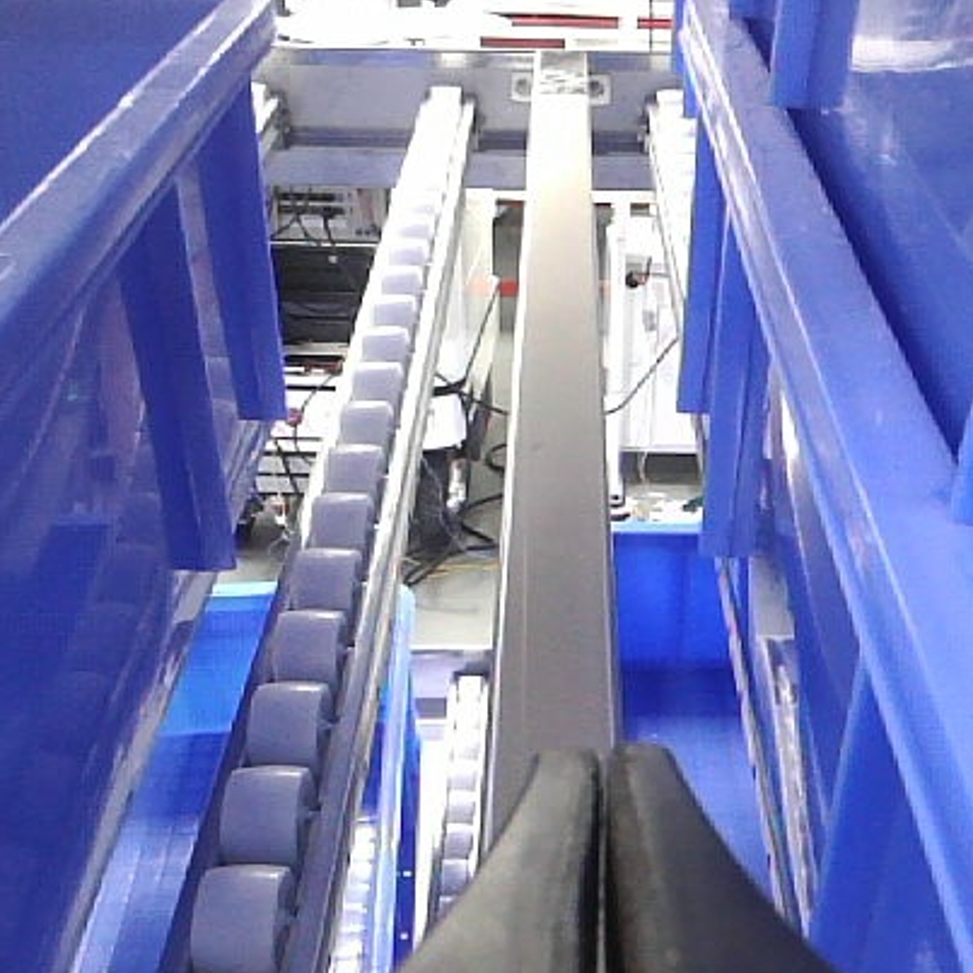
By how much, and which way, is the blue bin at (32, 648) off to the side of the gripper in centimeters? Return JSON. Positive means right. Answer: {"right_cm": -12.5}
Given the gripper's current pointing direction, how far ahead of the fingertips is the blue bin at (32, 648) in centimeters? Return JSON. Answer: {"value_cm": 14.2}
